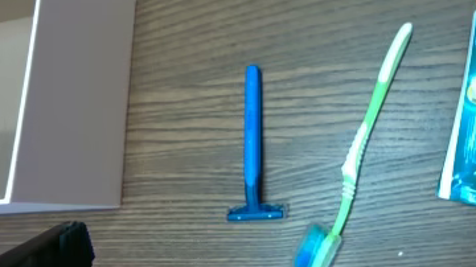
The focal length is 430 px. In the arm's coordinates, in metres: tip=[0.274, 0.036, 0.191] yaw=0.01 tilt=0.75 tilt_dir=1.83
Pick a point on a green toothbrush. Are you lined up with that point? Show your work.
Green toothbrush: pixel (320, 243)
Spot straight below the gripper: (358, 229)
Gap right in the image ≈ -0.024 m
Gap up in the image ≈ -0.009 m
Image right, in the arm's axes = (cos(yaw), sin(yaw)) = (cos(0.01), sin(0.01)) = (1.000, 0.010)
Image up, in the arm's axes = (-sin(yaw), cos(yaw)) = (-0.010, 1.000)
Move = gap right × image right + gap up × image up = -0.024 × (1.000, 0.010) + (-0.009) × (-0.010, 1.000) = (-0.024, -0.009) m
Goal = tip + move = (0.274, 0.036) + (-0.024, -0.009) = (0.250, 0.027) m
Distance to move = √((-0.024)² + (-0.009)²) = 0.026 m
Lined up (within 0.02 m)? 0.026 ≥ 0.02, so no
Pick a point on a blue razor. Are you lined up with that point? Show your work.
Blue razor: pixel (258, 210)
Spot straight below the gripper: (358, 229)
Gap right in the image ≈ -0.067 m
Gap up in the image ≈ 0.012 m
Image right, in the arm's axes = (cos(yaw), sin(yaw)) = (cos(0.01), sin(0.01)) = (1.000, 0.010)
Image up, in the arm's axes = (-sin(yaw), cos(yaw)) = (-0.010, 1.000)
Move = gap right × image right + gap up × image up = -0.067 × (1.000, 0.010) + 0.012 × (-0.010, 1.000) = (-0.067, 0.011) m
Goal = tip + move = (0.274, 0.036) + (-0.067, 0.011) = (0.207, 0.047) m
Distance to move = √((-0.067)² + 0.011²) = 0.068 m
Lined up (within 0.02 m)? 0.068 ≥ 0.02, so no
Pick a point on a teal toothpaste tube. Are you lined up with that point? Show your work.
Teal toothpaste tube: pixel (467, 183)
Spot straight below the gripper: (358, 229)
Gap right in the image ≈ 0.068 m
Gap up in the image ≈ 0.027 m
Image right, in the arm's axes = (cos(yaw), sin(yaw)) = (cos(0.01), sin(0.01)) = (1.000, 0.010)
Image up, in the arm's axes = (-sin(yaw), cos(yaw)) = (-0.010, 1.000)
Move = gap right × image right + gap up × image up = 0.068 × (1.000, 0.010) + 0.027 × (-0.010, 1.000) = (0.068, 0.028) m
Goal = tip + move = (0.274, 0.036) + (0.068, 0.028) = (0.342, 0.064) m
Distance to move = √(0.068² + 0.028²) = 0.074 m
Lined up (within 0.02 m)? 0.074 ≥ 0.02, so no
